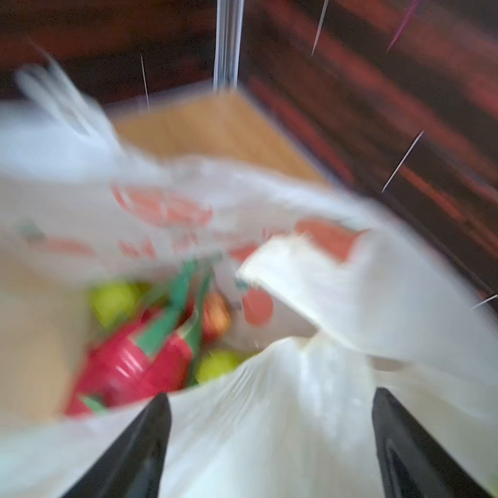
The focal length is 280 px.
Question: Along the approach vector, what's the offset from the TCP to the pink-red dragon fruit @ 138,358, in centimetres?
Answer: Roughly 10.9 centimetres ahead of the tips.

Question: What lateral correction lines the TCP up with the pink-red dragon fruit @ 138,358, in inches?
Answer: Approximately 4.3 inches left.

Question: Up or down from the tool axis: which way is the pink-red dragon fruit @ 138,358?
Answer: Shift down.

